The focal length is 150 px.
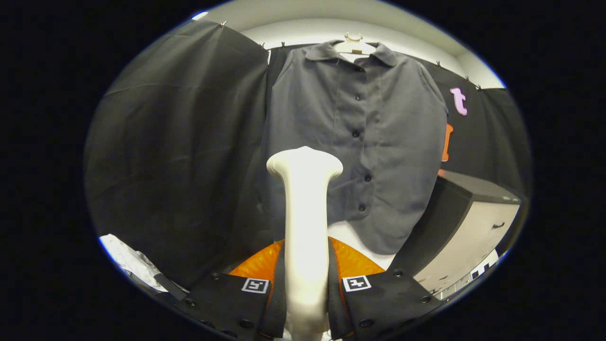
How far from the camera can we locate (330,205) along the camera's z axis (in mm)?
352

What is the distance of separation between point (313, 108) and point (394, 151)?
8.57 inches

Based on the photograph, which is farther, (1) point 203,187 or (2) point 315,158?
(1) point 203,187

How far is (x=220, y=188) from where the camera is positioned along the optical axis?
817 millimetres

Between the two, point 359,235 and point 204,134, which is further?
point 204,134

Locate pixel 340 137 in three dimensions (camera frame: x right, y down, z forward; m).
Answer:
(0.074, -0.100, 0.329)

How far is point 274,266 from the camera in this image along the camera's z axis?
0.091m

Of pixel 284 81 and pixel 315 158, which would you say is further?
pixel 284 81

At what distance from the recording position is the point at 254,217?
3.887ft

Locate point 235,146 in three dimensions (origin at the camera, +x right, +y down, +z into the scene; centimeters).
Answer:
(-44.5, -21.7, 86.8)

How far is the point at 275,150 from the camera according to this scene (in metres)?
0.358

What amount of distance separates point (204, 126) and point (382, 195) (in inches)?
31.95

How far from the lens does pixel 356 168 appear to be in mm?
325

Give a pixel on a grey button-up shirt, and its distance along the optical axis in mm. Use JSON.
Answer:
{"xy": [359, 142], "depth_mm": 318}

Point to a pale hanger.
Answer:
(354, 46)

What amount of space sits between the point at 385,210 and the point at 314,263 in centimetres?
28.1

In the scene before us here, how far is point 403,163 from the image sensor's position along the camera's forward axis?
296mm

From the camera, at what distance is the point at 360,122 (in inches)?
12.13

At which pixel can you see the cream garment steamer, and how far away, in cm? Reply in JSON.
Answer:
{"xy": [306, 213], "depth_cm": 12.1}

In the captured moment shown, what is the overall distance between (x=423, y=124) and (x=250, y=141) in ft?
3.292
